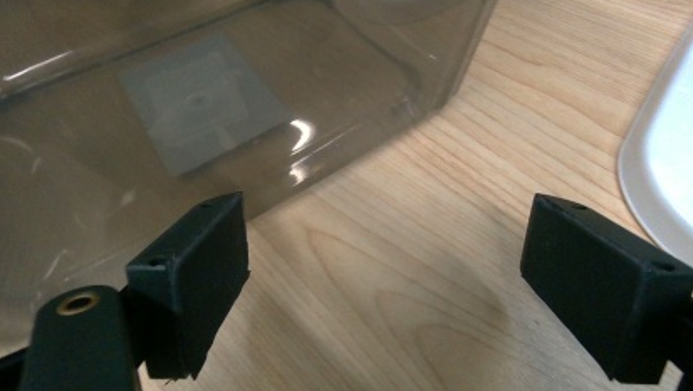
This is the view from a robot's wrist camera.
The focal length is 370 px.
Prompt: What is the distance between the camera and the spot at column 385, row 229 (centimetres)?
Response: 12.2 centimetres.

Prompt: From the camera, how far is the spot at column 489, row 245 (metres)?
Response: 0.118 metres.

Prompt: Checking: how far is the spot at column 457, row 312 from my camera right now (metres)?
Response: 0.107 metres.

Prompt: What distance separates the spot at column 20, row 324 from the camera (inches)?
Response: 3.8 inches.

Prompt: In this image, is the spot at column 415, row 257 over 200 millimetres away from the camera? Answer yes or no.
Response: No.

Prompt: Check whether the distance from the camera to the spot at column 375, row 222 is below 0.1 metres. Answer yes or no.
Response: No.

